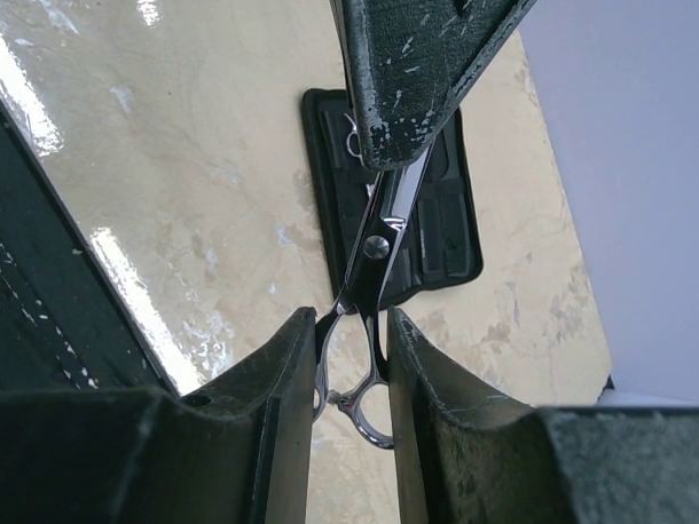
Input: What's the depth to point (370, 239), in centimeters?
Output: About 12.4 cm.
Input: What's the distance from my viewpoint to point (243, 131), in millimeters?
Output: About 382 mm from the camera.
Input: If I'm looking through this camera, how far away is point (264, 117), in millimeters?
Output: Somewhere near 396 mm.
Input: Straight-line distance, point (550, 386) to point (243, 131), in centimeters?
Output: It's about 60.4 cm.
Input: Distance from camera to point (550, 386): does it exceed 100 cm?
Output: No.
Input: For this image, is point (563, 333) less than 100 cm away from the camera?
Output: Yes.
